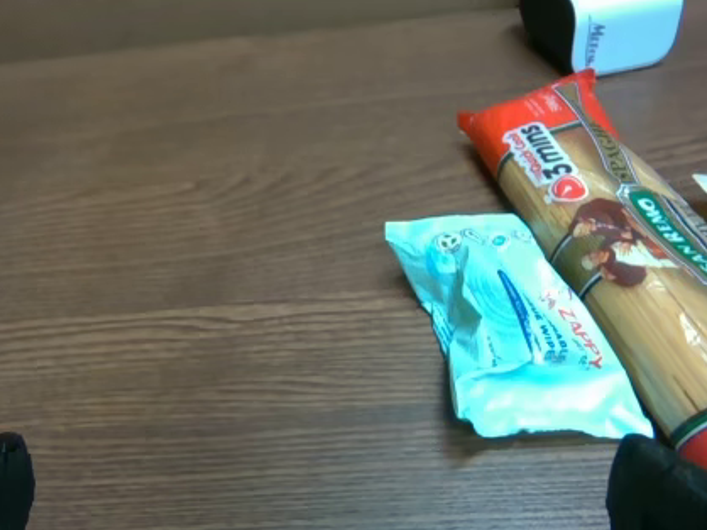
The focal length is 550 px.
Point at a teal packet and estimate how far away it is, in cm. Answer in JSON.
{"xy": [538, 376], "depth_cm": 23.4}
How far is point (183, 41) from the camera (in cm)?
61.0
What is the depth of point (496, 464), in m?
0.233
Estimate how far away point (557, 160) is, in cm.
31.4
